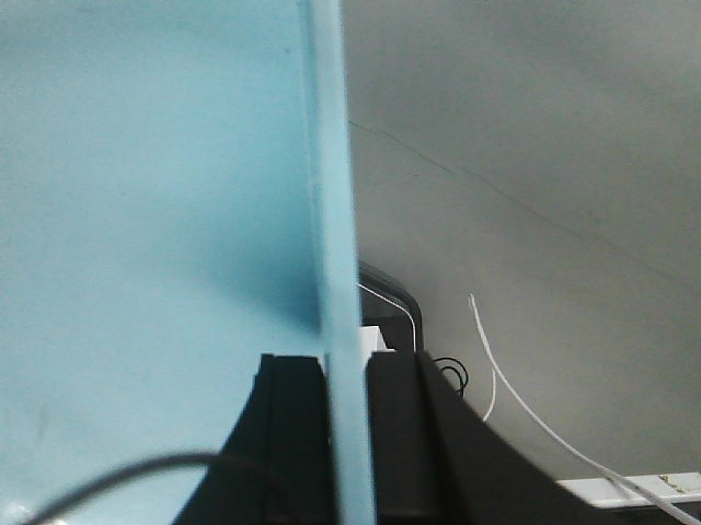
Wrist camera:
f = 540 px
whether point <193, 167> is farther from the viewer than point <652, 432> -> Nope.
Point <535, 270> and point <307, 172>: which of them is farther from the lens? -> Point <535, 270>.
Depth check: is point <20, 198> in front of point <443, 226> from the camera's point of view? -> Yep.
